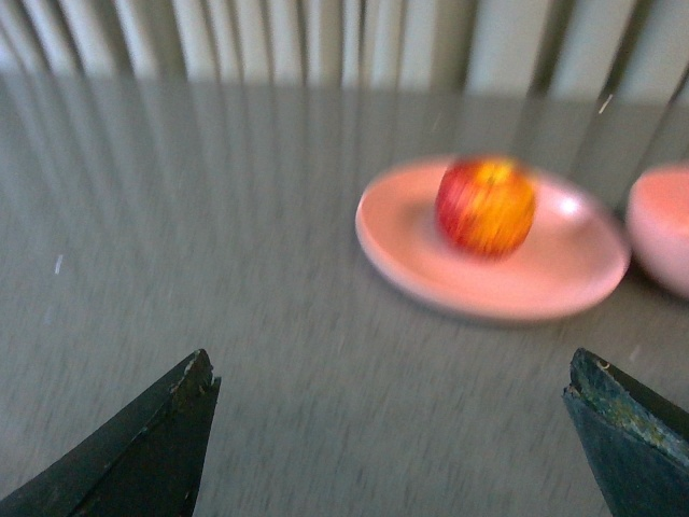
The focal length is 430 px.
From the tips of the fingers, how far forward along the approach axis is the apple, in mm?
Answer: About 189 mm.
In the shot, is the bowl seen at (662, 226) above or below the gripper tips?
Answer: Above.
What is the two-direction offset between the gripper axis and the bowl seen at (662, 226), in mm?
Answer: 197 mm to the right, then 47 mm down.
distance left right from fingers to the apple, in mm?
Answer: 86 mm to the right.
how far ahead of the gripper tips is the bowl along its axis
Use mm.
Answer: About 172 mm.
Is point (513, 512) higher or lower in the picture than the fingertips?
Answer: Lower.
